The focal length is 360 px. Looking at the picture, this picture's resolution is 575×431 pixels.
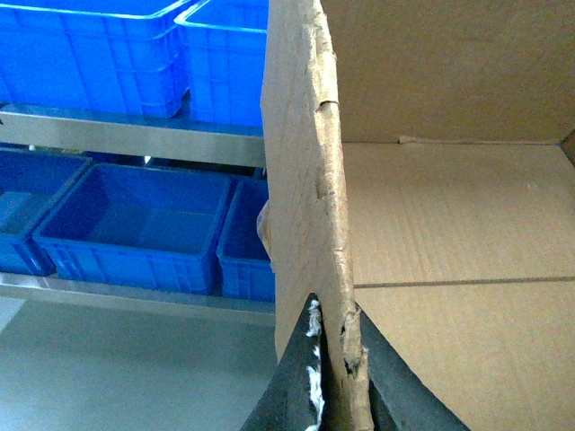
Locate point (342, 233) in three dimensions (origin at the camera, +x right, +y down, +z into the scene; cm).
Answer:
(0.9, 0.2, 7.7)

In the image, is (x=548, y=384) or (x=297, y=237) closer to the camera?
(x=297, y=237)

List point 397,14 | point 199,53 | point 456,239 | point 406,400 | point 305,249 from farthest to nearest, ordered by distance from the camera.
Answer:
1. point 199,53
2. point 456,239
3. point 397,14
4. point 305,249
5. point 406,400

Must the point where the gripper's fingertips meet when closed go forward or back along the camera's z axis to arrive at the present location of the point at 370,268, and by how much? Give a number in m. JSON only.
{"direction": "forward", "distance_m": 0.183}

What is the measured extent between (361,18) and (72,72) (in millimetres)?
554

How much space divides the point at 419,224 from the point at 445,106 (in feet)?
0.351

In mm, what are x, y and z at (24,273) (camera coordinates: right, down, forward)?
(-748, 136, 984)

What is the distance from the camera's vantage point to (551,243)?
317 millimetres

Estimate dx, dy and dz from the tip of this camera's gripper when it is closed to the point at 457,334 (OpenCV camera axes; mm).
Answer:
(107, 58, 162)

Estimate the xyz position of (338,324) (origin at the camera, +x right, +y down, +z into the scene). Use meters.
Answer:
(0.008, 0.020, 0.072)

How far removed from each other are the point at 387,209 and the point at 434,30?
13.9 cm

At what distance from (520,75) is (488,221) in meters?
0.122

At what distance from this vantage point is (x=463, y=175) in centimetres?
34.2

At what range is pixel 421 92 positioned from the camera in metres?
0.301

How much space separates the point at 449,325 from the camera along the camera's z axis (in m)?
0.265

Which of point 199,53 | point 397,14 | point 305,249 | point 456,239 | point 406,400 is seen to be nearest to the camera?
point 406,400

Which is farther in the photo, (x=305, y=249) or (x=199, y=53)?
(x=199, y=53)

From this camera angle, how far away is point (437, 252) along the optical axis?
0.975 feet

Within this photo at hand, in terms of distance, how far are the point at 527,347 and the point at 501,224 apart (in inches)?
4.20

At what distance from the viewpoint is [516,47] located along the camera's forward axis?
27.0 centimetres

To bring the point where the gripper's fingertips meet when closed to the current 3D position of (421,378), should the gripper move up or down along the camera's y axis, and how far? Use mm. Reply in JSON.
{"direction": "down", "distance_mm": 82}

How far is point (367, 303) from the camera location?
0.268 meters

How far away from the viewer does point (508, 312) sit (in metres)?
0.276

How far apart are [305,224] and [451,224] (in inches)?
9.76

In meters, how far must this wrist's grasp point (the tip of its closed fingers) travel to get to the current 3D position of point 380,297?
0.181

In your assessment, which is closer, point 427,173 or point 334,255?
point 334,255

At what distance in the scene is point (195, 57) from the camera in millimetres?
576
